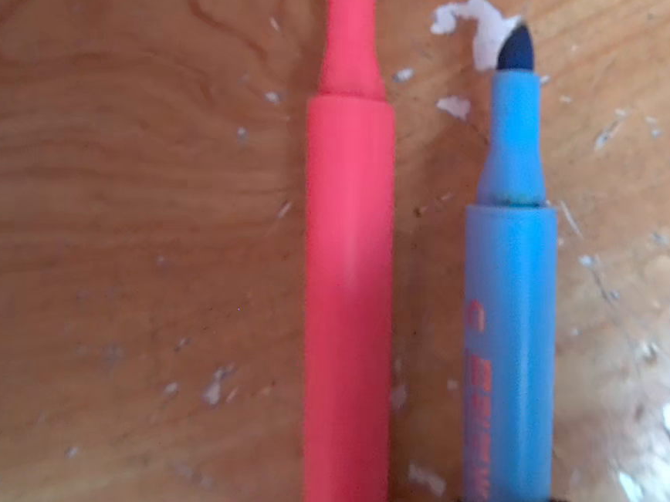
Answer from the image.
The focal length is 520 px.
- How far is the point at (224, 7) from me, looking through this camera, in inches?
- Depth: 4.2 in.
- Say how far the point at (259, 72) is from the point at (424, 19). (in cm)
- It's about 3.3 cm.
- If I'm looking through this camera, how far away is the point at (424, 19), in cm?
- It's roughly 9.6 cm from the lens.
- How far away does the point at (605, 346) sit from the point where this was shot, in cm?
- It's 9.2 cm away.
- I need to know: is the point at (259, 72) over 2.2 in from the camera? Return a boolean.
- True
